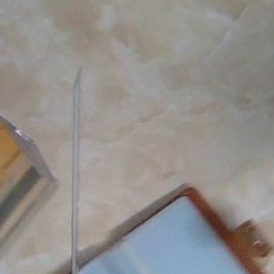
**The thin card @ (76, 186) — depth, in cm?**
About 29.5 cm.

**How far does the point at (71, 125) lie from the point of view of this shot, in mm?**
The point at (71, 125) sits about 315 mm away.

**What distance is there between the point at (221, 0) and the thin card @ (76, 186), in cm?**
It's about 20.2 cm.

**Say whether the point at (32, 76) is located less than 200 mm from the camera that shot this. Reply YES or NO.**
NO

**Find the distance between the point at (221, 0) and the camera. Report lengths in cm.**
Depth: 38.7 cm.

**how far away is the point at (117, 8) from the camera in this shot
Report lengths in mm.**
Its depth is about 364 mm.

